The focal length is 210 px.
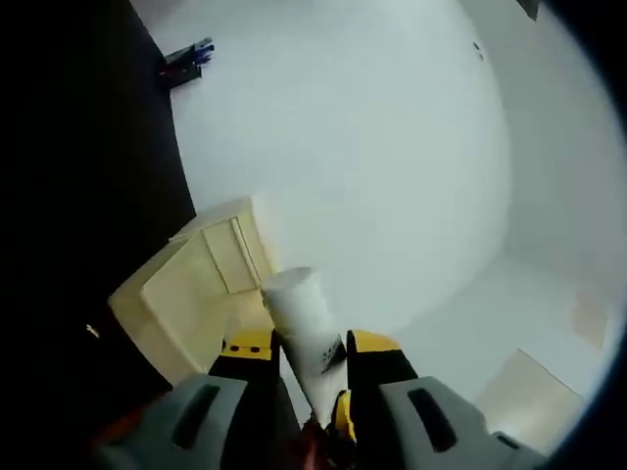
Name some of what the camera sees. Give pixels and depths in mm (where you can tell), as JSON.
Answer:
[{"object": "plain white cosmetic bottle", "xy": [299, 315], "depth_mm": 89}, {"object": "black table", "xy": [88, 196]}]

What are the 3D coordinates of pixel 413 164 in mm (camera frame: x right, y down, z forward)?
(320, -235, 605)

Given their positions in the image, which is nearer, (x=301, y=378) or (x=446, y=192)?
(x=301, y=378)

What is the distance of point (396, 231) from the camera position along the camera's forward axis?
2.153 ft

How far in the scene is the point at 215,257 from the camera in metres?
0.298

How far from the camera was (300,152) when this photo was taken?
1.611ft

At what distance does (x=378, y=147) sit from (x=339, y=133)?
0.129 meters

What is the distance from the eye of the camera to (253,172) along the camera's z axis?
1.547 feet

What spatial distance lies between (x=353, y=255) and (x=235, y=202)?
1.235 ft

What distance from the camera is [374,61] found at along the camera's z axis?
1.520 feet

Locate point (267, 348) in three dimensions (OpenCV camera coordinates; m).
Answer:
(-0.023, 0.052, 0.083)

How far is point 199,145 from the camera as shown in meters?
0.409

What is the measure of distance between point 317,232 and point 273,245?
0.125m

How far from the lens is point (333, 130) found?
0.498 metres

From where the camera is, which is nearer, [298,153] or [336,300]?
[298,153]

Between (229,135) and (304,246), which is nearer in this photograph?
(229,135)

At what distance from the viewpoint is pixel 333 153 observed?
1.696 ft

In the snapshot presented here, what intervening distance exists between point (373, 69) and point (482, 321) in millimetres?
1128
